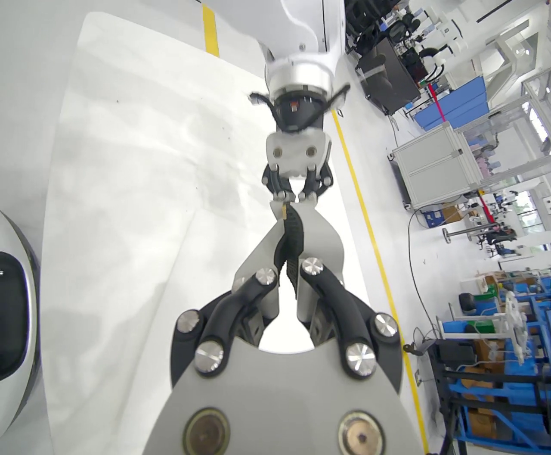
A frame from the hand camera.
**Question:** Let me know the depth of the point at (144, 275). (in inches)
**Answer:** roughly 10.5 inches

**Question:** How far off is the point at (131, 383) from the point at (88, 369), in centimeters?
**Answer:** roughly 5.0 centimeters

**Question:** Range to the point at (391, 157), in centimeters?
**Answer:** roughly 318.5 centimeters

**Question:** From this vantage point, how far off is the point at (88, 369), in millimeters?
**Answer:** roughly 203 millimeters

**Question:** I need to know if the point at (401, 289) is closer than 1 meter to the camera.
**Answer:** nope

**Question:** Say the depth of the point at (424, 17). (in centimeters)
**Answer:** roughly 283.3 centimeters

